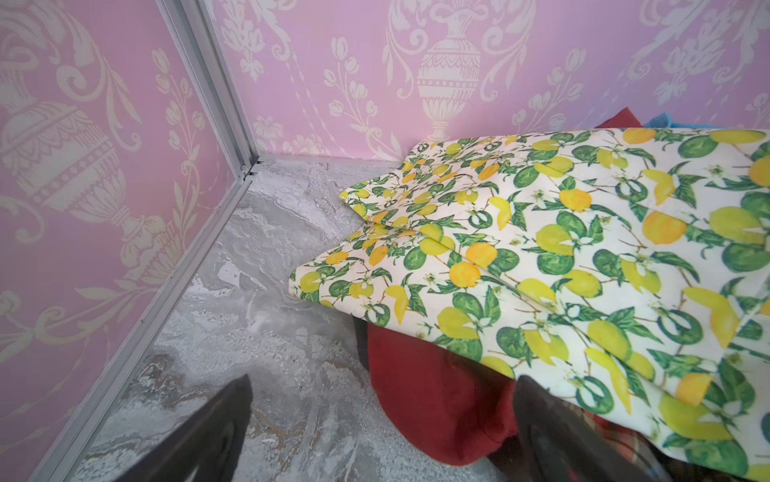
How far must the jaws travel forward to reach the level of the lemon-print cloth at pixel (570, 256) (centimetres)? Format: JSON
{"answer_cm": 9.9}
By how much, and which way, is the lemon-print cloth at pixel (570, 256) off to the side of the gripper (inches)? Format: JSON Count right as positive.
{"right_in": 5.2}
